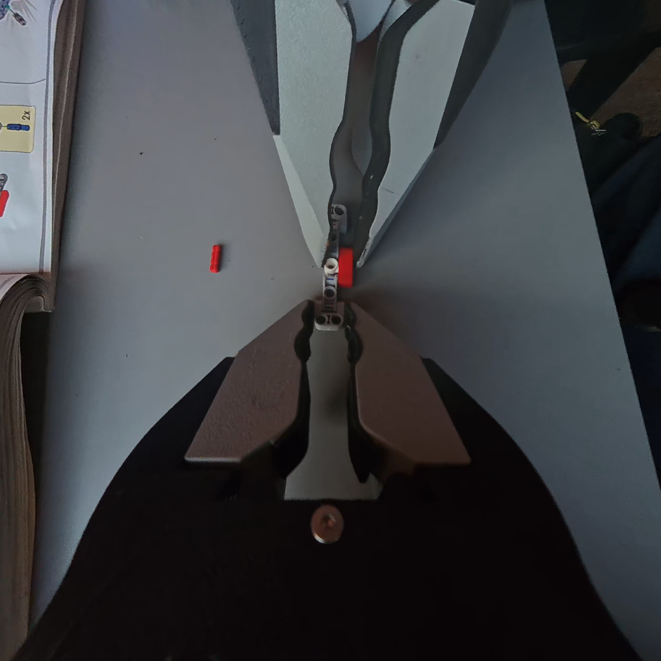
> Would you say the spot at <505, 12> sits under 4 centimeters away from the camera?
no
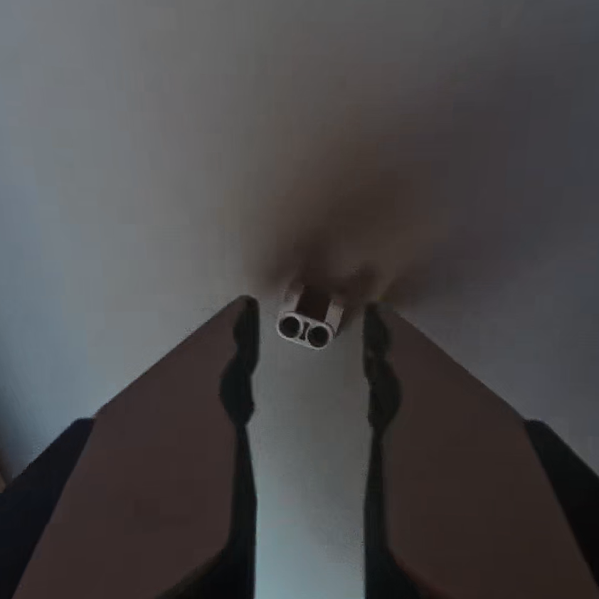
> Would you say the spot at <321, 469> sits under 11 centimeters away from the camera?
no
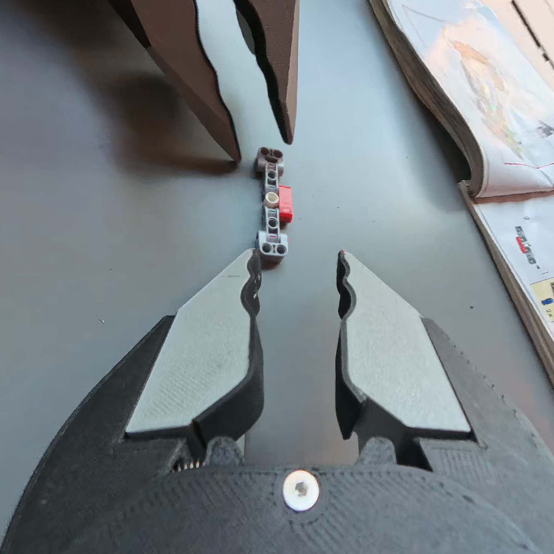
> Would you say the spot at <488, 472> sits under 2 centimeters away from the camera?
no
